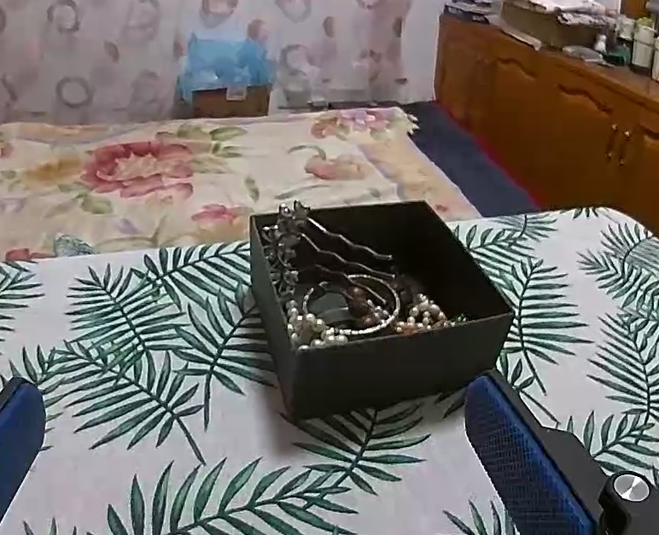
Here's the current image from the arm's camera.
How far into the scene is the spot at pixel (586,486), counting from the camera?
7.6 cm.
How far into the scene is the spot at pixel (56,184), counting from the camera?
105.3 cm.
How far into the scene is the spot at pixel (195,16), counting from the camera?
187.2 cm.
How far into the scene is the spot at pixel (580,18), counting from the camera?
151.1 cm.
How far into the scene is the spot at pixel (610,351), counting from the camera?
33.8 cm.
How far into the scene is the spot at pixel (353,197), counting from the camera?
109.7 cm.
